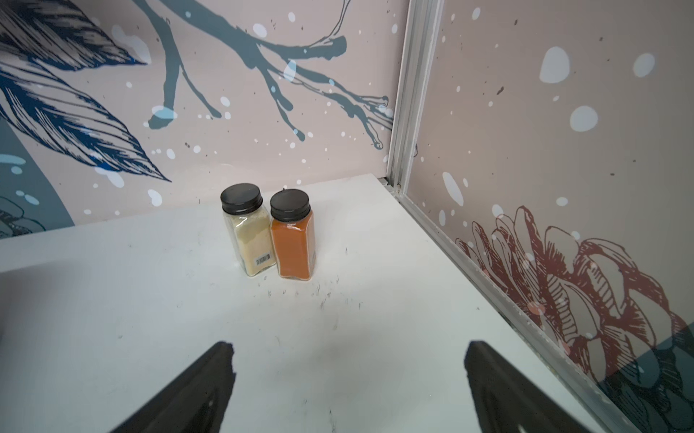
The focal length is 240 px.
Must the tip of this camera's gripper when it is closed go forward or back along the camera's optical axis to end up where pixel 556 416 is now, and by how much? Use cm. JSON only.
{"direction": "back", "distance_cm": 3.5}

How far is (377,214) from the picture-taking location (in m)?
0.441

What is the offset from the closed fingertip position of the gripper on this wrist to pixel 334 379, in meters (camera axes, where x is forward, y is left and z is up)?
(0.141, 0.013, -0.099)

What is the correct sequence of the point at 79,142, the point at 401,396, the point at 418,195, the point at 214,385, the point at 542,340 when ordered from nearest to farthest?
the point at 214,385, the point at 401,396, the point at 542,340, the point at 79,142, the point at 418,195

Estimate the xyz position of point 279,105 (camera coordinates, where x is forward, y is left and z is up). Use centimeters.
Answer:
(44.7, 12.3, 18.7)

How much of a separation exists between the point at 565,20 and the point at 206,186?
0.544 meters

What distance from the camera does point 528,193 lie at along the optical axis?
1.056ft

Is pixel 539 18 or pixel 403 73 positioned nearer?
pixel 539 18

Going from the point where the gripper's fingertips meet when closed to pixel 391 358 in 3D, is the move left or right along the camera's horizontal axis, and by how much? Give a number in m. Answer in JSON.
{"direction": "right", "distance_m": 0.046}

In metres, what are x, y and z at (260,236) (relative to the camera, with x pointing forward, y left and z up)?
(0.296, 0.105, -0.024)

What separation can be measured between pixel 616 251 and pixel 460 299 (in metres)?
0.161

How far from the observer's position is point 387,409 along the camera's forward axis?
0.220m

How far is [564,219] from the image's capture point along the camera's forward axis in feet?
0.948

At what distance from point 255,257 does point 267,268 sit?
3.4 centimetres

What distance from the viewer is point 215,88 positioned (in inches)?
15.58

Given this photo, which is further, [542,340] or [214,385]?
[542,340]

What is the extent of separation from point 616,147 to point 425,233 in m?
0.234

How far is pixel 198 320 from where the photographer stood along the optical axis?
0.887ft

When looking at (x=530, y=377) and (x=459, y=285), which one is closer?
(x=530, y=377)

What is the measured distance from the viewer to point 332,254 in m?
0.358

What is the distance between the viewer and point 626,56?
0.215 m

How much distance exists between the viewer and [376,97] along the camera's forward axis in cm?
51.3

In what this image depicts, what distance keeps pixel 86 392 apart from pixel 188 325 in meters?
0.084

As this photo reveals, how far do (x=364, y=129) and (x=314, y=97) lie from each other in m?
0.128

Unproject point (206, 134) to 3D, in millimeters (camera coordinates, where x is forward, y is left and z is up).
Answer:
(421, 242, 129)

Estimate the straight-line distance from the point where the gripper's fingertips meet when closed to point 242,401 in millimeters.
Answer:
186

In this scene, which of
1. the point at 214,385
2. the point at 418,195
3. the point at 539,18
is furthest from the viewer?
the point at 418,195
